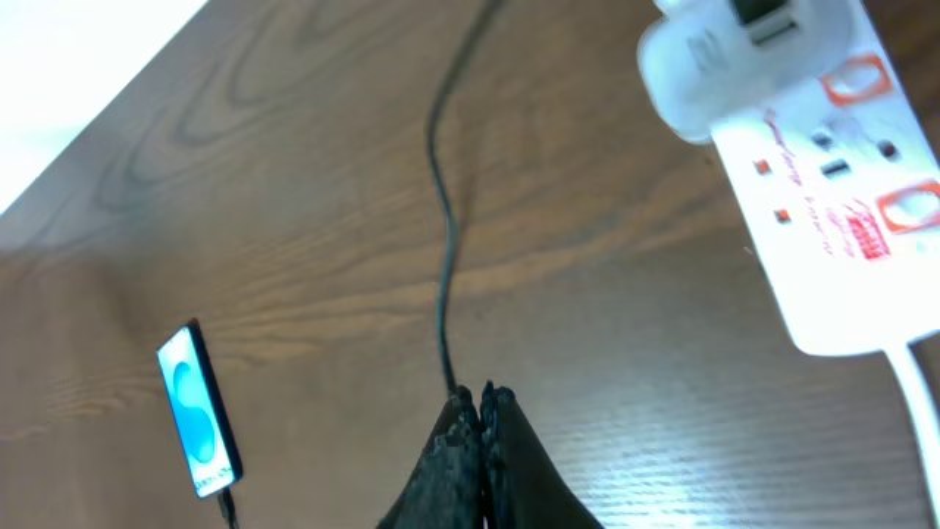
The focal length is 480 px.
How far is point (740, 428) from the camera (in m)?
0.227
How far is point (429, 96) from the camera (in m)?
0.320
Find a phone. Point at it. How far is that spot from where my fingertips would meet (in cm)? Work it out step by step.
Where the fingertips would meet: at (464, 437), depth ≈ 9.5 cm
Phone: at (210, 453), depth ≈ 44.5 cm
Ahead = object depth − fingertip depth = 44.5 − 9.5 = 35.0 cm
Right of the fingertips ≈ -23.9 cm
Down from the fingertips ≈ 14.5 cm
Total distance = √(ahead² + right² + down²) = √(35.0² + (-23.9)² + 14.5²) = 44.8 cm
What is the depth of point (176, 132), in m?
0.483
